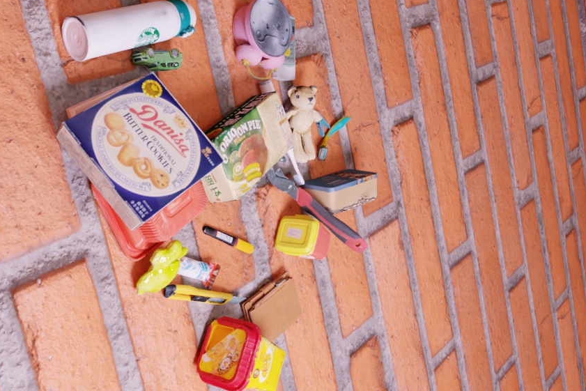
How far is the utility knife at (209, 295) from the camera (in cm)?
111.3
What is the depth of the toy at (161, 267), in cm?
102.3
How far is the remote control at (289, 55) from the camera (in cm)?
128.8
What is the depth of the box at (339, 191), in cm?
134.2
